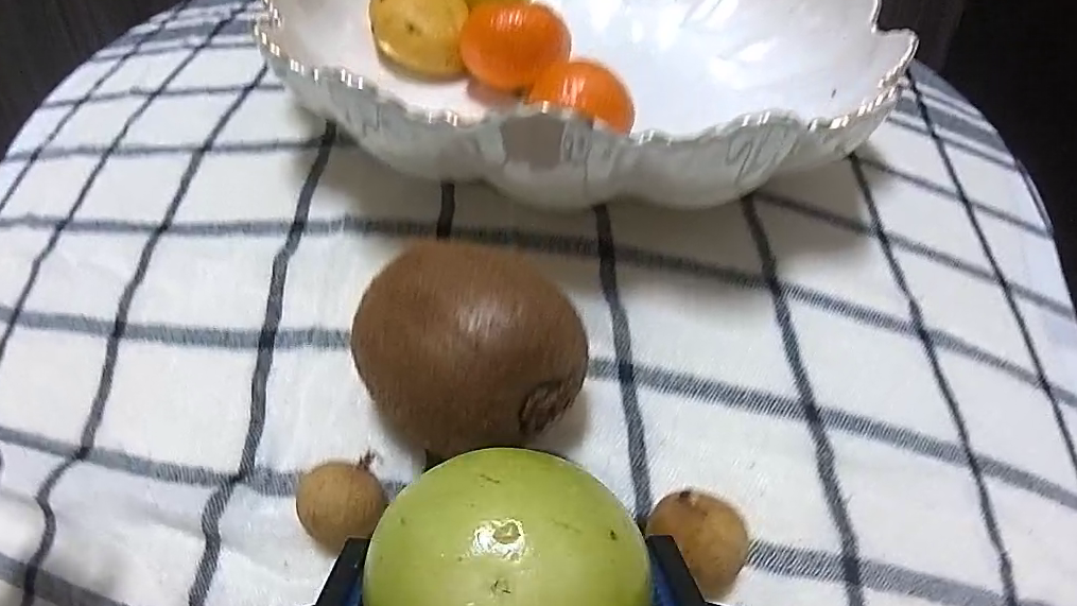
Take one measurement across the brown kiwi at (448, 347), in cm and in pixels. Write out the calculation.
Physical span ≈ 5.9 cm
Opposite edges: (355, 364), (583, 325)
Span in the image = √((583 - 355)² + (364 - 325)²) = 231 px
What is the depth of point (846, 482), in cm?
17.7
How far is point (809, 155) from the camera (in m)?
0.203
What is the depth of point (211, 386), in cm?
19.7
